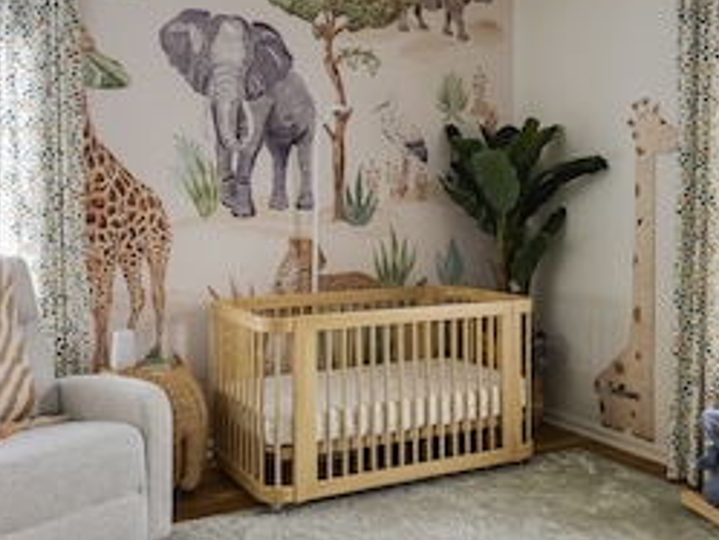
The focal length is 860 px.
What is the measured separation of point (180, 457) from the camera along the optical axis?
356 centimetres

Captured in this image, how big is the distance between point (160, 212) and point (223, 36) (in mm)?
882

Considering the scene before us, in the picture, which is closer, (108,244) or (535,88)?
(108,244)

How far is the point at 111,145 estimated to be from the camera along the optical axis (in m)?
3.74

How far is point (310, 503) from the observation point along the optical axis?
346 cm

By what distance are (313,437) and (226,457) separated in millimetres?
577

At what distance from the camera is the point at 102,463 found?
2.72 m

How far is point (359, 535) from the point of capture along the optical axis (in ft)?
10.3

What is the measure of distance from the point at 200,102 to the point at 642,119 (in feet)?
6.74

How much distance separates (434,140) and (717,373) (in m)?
1.89

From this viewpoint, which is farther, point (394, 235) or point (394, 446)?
point (394, 235)

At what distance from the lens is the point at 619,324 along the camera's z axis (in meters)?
4.18

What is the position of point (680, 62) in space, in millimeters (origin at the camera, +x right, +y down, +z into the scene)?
(1364, -892, 3595)

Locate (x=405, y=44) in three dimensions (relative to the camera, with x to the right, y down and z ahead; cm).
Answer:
(24, -120, 446)

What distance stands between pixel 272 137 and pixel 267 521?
70.9 inches

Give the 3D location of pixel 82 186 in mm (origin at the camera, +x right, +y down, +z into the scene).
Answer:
(-1170, -361, 3594)

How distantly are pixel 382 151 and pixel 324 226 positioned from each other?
1.68 ft

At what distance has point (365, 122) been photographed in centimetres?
439

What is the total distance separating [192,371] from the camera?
4.00 meters

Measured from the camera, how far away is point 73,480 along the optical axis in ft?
8.71
